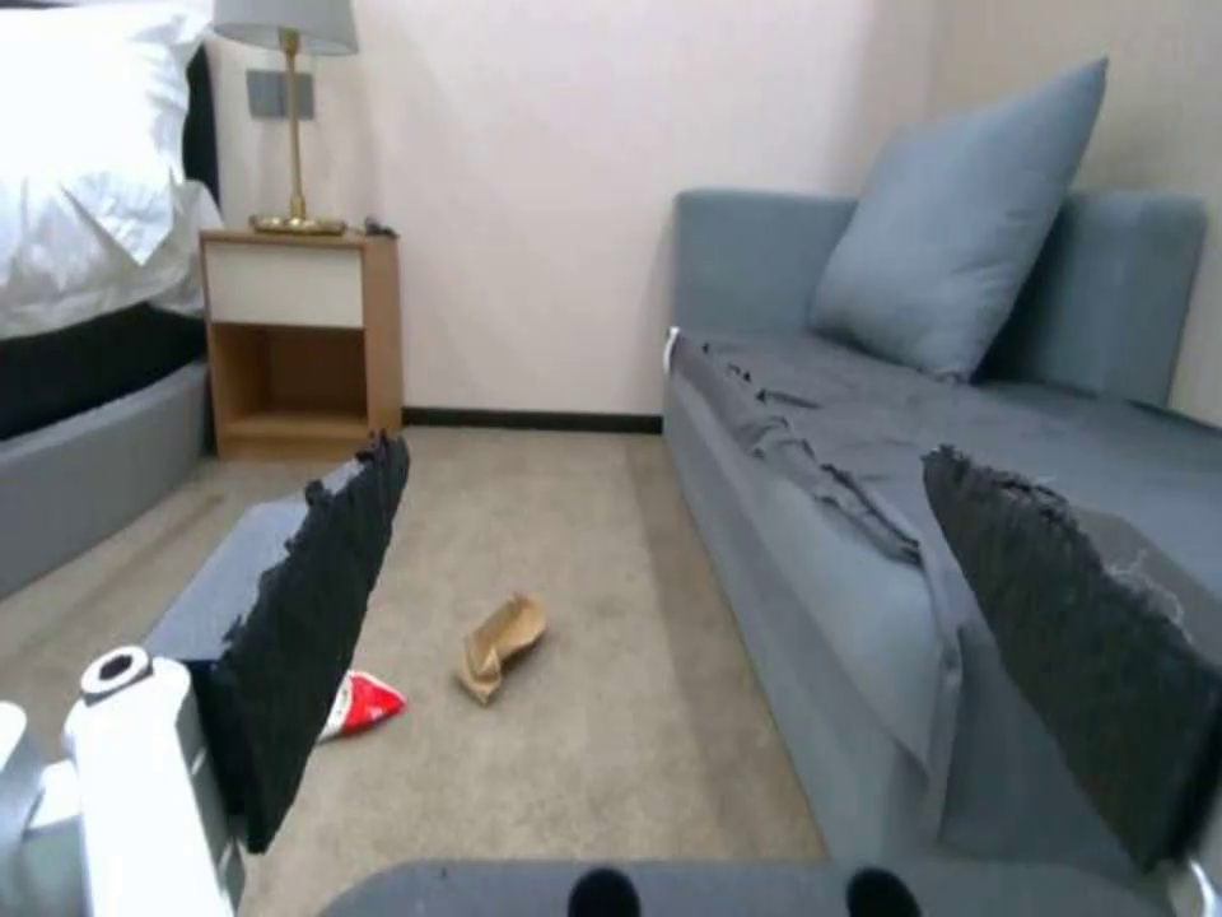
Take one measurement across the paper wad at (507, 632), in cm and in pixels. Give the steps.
True span ≈ 15.5 cm
Edge pixels: (465, 685), (532, 602)
Span in the image = √((532 − 465)² + (685 − 602)²) = 107 px
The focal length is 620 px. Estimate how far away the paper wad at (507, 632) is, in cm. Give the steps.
Distance = focal length × true span / span in the image = 620 × 15.5 / 107 = 89.8 cm
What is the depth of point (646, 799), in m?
0.762
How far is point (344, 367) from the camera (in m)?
1.854
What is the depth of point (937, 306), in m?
1.210
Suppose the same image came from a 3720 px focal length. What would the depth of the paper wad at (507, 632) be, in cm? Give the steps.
Distance = focal length × true span / span in the image = 3720 × 15.5 / 107 = 538.9 cm
